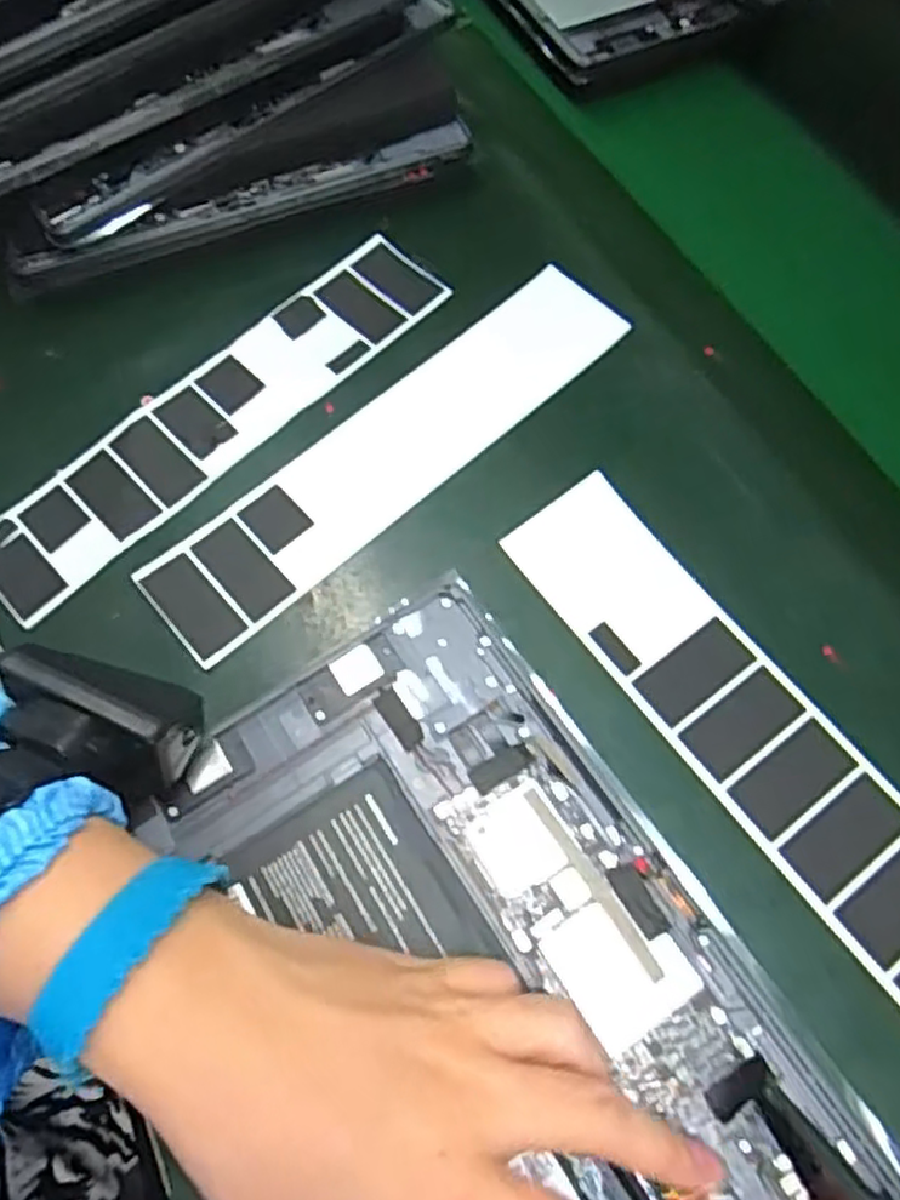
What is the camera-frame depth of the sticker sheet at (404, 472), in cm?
41.0
